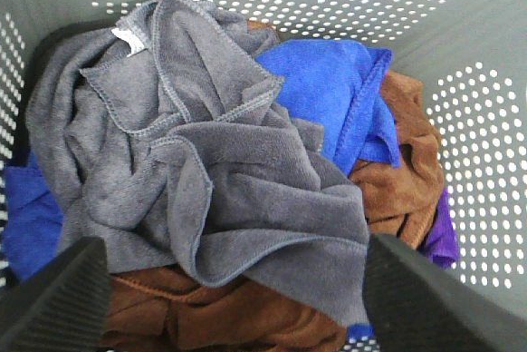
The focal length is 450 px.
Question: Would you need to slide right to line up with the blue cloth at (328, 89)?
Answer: yes

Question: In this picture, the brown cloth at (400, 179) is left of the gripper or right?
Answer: right

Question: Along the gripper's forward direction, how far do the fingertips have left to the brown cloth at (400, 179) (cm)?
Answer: approx. 20.6 centimetres

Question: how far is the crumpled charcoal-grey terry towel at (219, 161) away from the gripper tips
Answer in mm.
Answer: approx. 189 millimetres

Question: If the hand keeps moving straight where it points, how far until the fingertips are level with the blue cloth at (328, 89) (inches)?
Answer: approx. 9.3 inches

